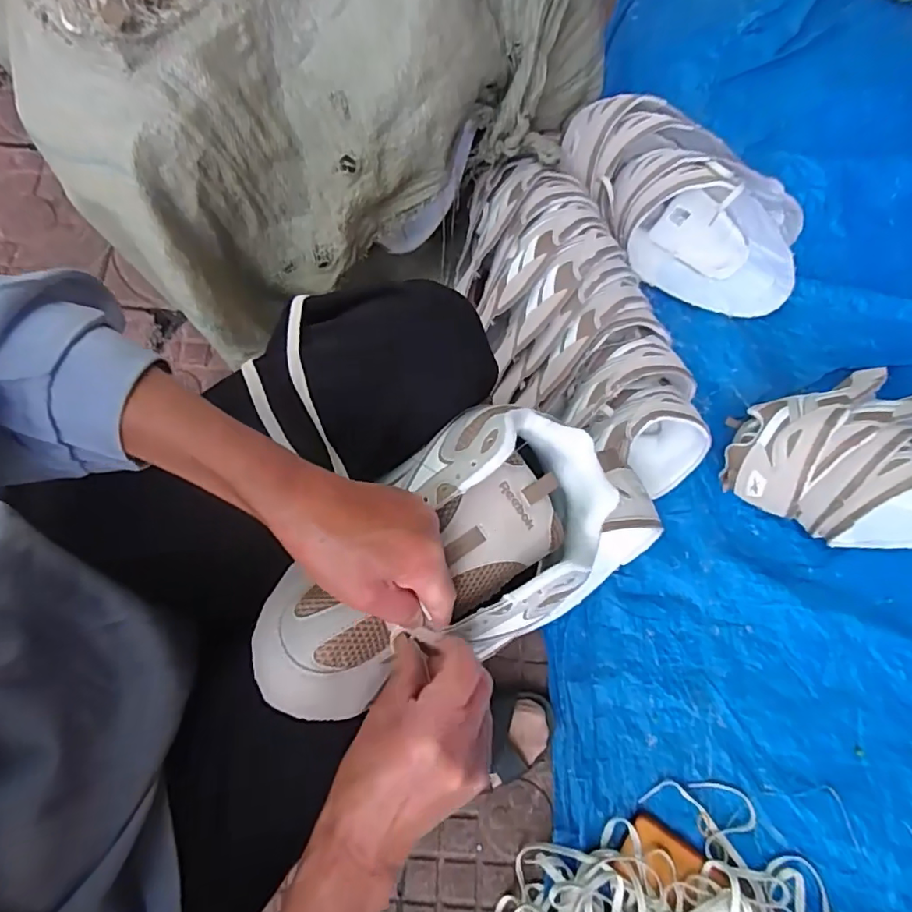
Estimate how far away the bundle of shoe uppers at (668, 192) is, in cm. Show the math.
Edge pixels: (567, 124), (793, 290)
Physical size ≈ 37.8 cm
Size in pixels = √((793 − 567)² + (290 − 124)²) = 280 px
Focal length ≈ 550 px
Distance = focal length × physical size / size in pixels = 550 × 37.8 / 280 = 74.2 cm
